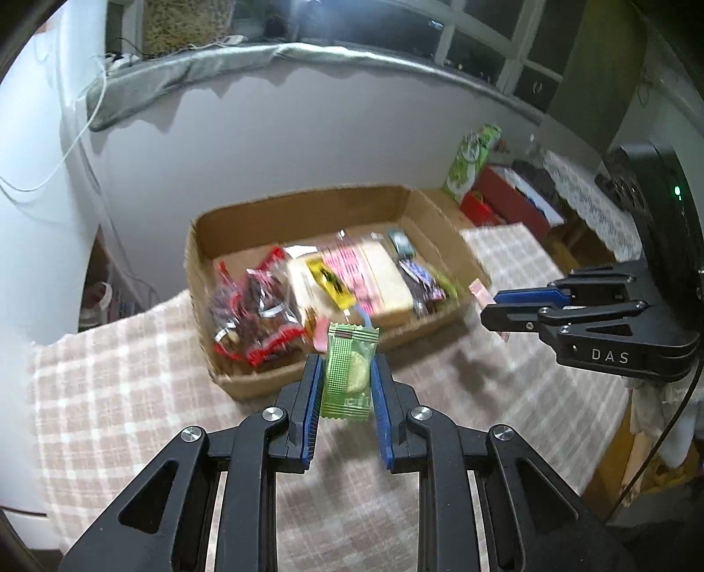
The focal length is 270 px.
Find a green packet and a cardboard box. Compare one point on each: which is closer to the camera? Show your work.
Green packet: at (350, 344), depth ≈ 12.7 cm
Cardboard box: at (238, 235), depth ≈ 26.3 cm
Compare the depths: 12.7 < 26.3
Closer: green packet
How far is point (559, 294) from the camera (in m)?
0.144
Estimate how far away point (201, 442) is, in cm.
6.1
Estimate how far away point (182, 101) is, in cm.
36.1
